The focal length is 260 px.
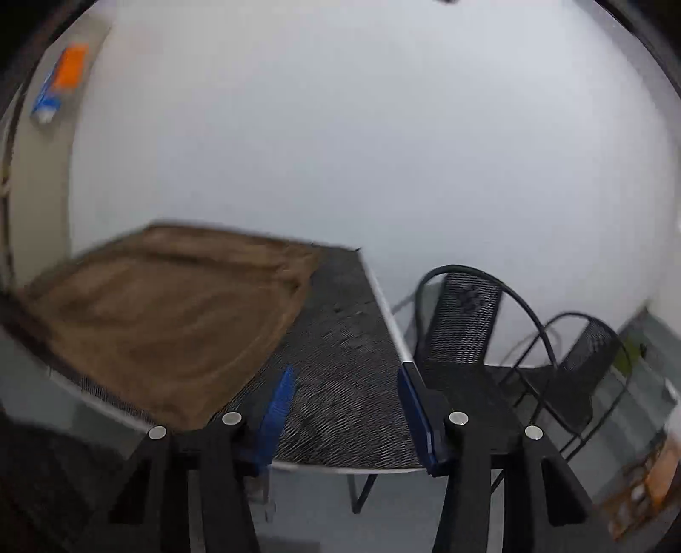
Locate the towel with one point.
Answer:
(170, 315)

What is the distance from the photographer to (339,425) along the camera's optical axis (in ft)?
0.699

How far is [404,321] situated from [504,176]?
2.318 feet

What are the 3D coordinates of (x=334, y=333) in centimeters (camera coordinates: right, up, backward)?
(-1.4, -5.7, -35.6)

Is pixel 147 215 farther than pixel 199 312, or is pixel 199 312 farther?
pixel 147 215

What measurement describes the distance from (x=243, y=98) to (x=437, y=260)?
897 millimetres

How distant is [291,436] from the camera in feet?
0.631

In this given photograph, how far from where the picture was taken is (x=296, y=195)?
805 mm

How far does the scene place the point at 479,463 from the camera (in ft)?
0.170

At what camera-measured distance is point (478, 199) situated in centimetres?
82.8

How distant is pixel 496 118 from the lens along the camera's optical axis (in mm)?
693

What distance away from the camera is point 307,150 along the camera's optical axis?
29.29 inches

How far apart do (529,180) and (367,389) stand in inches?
41.27

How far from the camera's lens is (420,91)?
66.2 centimetres

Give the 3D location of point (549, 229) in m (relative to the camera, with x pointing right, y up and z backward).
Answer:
(0.909, 0.279, -0.880)

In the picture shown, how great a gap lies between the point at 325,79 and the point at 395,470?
956 millimetres

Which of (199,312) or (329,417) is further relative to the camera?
(199,312)

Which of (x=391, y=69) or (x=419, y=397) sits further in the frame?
(x=391, y=69)
